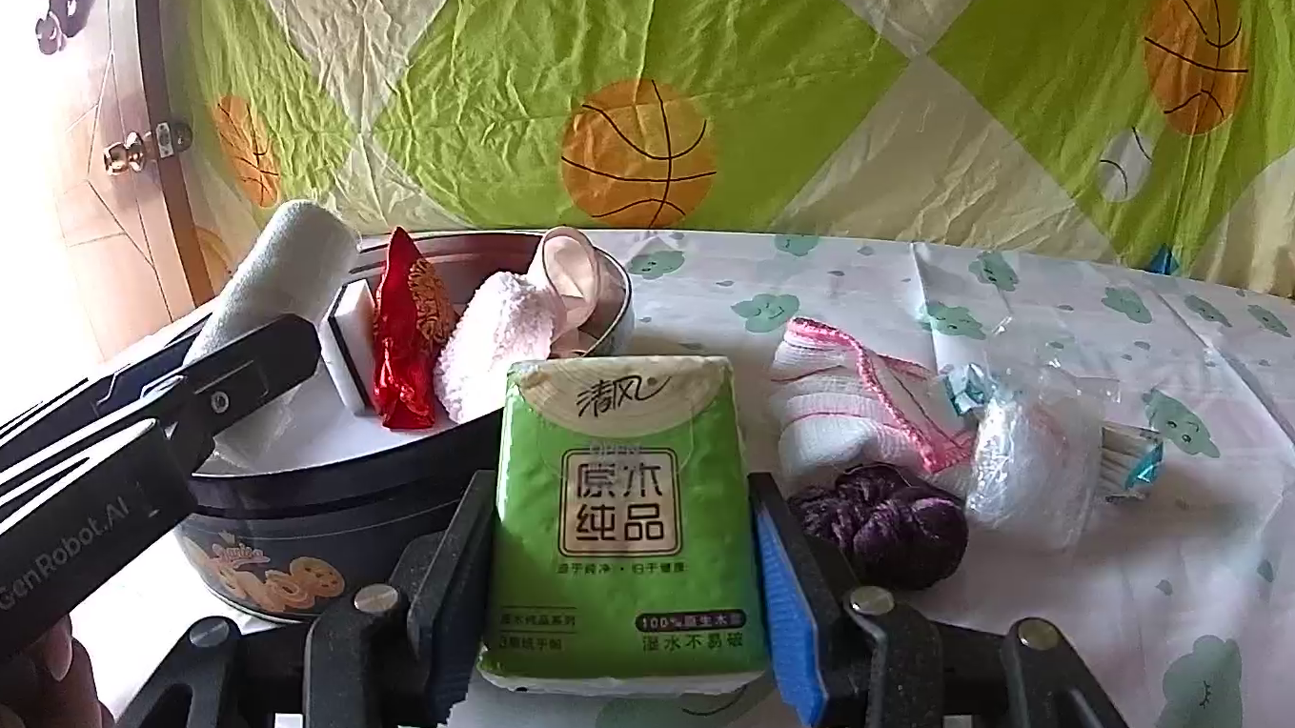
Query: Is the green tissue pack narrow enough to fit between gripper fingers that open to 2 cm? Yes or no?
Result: No.
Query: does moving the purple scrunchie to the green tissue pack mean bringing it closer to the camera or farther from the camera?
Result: closer
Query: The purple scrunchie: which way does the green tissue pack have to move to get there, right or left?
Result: right
